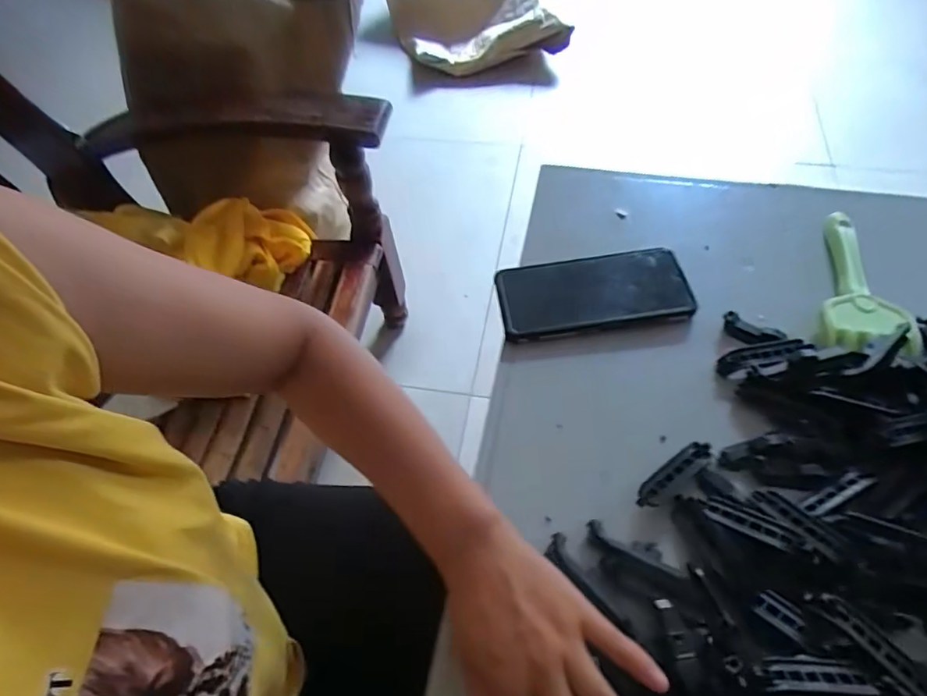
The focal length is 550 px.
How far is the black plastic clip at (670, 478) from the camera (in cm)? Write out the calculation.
Edges: (638, 505), (710, 444)
Physical size across the line of sight ≈ 6.8 cm
Apparent size = sqrt((710 - 638)^2 + (505 - 444)^2) = 94 px
Depth = focal length * physical size / apparent size = 550 * 6.8 / 94 = 39.8 cm
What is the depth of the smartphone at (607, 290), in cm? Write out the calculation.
Edges: (499, 305), (686, 278)
Physical size across the line of sight ≈ 17.1 cm
Apparent size = sqrt((686 - 499)^2 + (305 - 278)^2) = 189 px
Depth = focal length * physical size / apparent size = 550 * 17.1 / 189 = 49.8 cm
